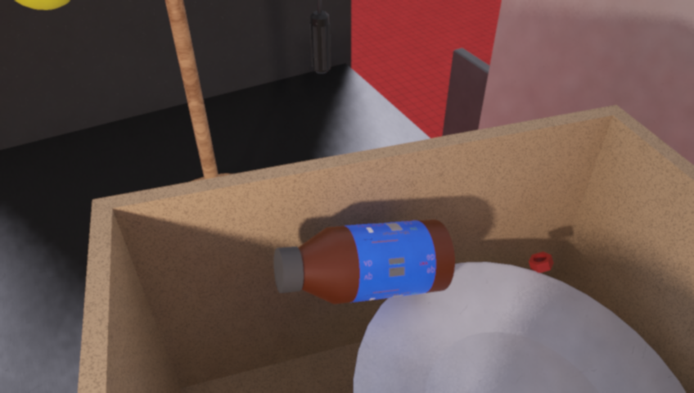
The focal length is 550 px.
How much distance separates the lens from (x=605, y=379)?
40.7 cm

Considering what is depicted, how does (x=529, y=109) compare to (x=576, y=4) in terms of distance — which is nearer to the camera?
(x=576, y=4)

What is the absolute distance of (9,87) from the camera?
2.406ft

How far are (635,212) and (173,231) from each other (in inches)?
13.72

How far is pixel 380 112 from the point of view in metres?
0.85

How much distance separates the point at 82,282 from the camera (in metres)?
0.59

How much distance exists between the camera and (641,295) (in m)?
0.44

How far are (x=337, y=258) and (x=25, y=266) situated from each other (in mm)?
434

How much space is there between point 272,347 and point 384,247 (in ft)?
0.62

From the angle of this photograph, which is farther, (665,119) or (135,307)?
(665,119)

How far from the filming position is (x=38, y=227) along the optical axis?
65.6cm

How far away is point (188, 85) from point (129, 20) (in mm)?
296

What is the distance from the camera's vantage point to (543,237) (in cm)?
50.9

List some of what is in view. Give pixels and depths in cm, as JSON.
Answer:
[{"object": "bottle", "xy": [369, 262], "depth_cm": 35.8}, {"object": "nut", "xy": [541, 262], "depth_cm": 44.3}]

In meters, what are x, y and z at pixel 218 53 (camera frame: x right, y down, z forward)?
(-0.198, -0.219, 0.846)

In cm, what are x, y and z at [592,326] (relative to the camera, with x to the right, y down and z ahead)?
(19.1, 10.1, 42.8)

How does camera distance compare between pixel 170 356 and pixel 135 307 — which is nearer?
pixel 135 307

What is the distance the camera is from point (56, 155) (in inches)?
30.14
